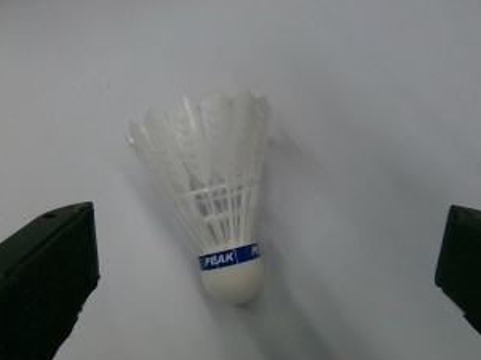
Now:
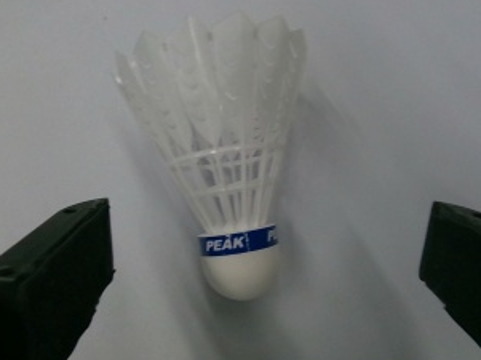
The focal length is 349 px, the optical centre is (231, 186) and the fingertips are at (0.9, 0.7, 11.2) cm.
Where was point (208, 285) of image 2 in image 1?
[207, 294]
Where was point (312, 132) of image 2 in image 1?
[282, 167]
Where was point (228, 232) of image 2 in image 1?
[220, 250]
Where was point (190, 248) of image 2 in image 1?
[192, 268]
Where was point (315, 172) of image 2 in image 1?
[288, 198]
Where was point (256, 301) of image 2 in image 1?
[247, 306]
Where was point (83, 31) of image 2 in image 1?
[91, 96]
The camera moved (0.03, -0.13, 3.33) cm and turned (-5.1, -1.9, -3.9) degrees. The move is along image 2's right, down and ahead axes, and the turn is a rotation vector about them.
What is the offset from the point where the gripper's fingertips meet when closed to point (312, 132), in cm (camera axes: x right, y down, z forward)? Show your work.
Same point in image 1: (282, 167)
Lens distortion: small
Corrected for the turn = (282, 167) rotated by (5.1, 1.9, 3.9) degrees = (297, 139)
Parallax in x = 297 - 312 = -15 px
Pixels from centre = 297 - 231 = 66 px
Depth = (focal length × move right - pixels from centre × move ahead) / parallax = (349 × 0.03 - 66 × 3.33) / (-15) = (10.47 - 219.78) / (-15) = -209.31 / (-15) = 14.0 cm
Right of the camera = (x - centre x) × depth / focal length = (312 - 231) × 14.0 / 349 = 3.2 cm
Down from the camera = (y - centre y) × depth / focal length = (132 - 186) × 14.0 / 349 = -2.2 cm
From the fingertips = (right, down, depth) - fingertips = (3.2, -2.2, 14.0) - (0.9, 0.7, 11.2) = (2.3, -2.9, 2.8) cm
Between the fingers? no
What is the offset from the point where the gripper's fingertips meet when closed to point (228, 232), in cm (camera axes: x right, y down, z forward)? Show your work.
Same point in image 1: (220, 250)
Lens distortion: small
Corrected for the turn = (220, 250) rotated by (5.1, 1.9, 3.9) degrees = (228, 218)
Parallax in y = 218 - 232 = -14 px
Pixels from centre = 218 - 186 = 32 px
Depth = (focal length × move down - pixels from centre × move ahead) / parallax = (349 × (-0.13) - 32 × 3.33) / (-14) = (-45.37 - 106.56) / (-14) = -151.93 / (-14) = 10.9 cm
Right of the camera = (x - centre x) × depth / focal length = (228 - 231) × 10.9 / 349 = -0.1 cm
Down from the camera = (y - centre y) × depth / focal length = (232 - 186) × 10.9 / 349 = 1.4 cm
From the fingertips = (right, down, depth) - fingertips = (-0.1, 1.4, 10.9) - (0.9, 0.7, 11.2) = (-1.0, 0.7, -0.3) cm
Between the fingers? yes
